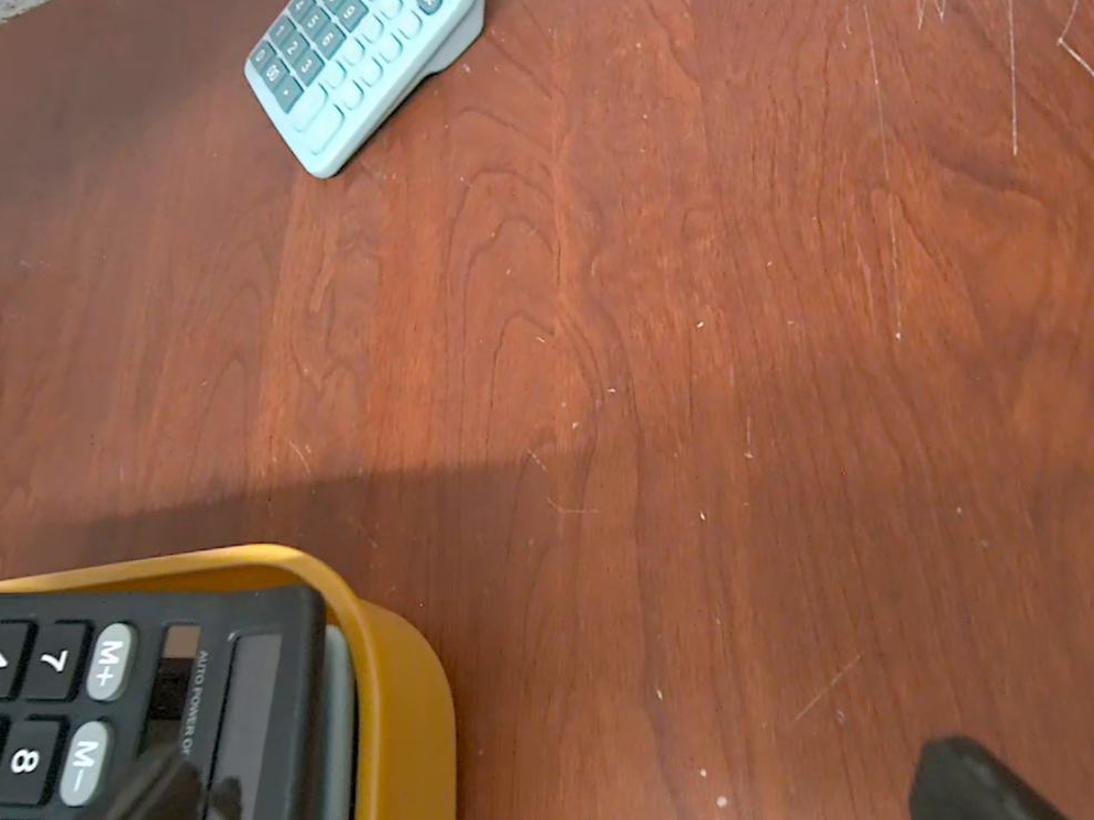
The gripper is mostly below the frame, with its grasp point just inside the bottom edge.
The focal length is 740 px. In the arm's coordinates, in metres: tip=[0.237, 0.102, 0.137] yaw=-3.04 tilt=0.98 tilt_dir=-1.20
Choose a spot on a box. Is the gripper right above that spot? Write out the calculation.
Box: at (400, 745)
Where the gripper would land: (743, 778)
Gap right in the picture ≈ -0.078 m
Gap up in the picture ≈ 0.006 m
Picture right, in the arm's axes = (cos(yaw), sin(yaw)) = (cos(-3.04), sin(-3.04)) = (-0.995, -0.101)
Picture up, in the arm's axes = (-sin(yaw), cos(yaw)) = (0.101, -0.995)
Move = gap right · picture right + gap up · picture up = -0.078 · (-0.995, -0.101) + 0.006 · (0.101, -0.995) = (0.078, 0.002) m
New position = tip + move = (0.237, 0.102) + (0.078, 0.002) = (0.315, 0.104) m
Length of the move = √(0.078² + 0.002²) = 0.078 m
Lined up (within 0.02 m)? 0.078 ≥ 0.02, so no
